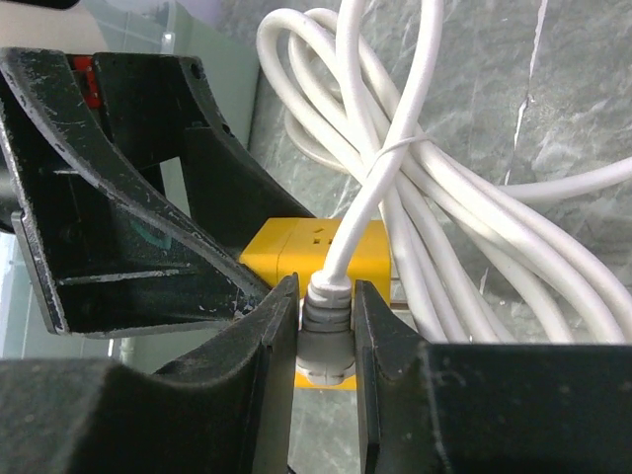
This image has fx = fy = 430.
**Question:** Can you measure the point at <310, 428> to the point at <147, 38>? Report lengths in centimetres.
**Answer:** Looks like 38.5 centimetres.

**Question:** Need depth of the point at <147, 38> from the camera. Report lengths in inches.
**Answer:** The camera is 16.2 inches from the point at <147, 38>.

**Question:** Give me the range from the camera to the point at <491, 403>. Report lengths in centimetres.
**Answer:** 3.1 centimetres.

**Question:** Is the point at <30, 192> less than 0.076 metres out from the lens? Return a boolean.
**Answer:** false

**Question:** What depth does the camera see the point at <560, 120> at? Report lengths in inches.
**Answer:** It's 8.7 inches away.

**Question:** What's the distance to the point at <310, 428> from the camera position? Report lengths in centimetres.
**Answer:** Maybe 36.4 centimetres.

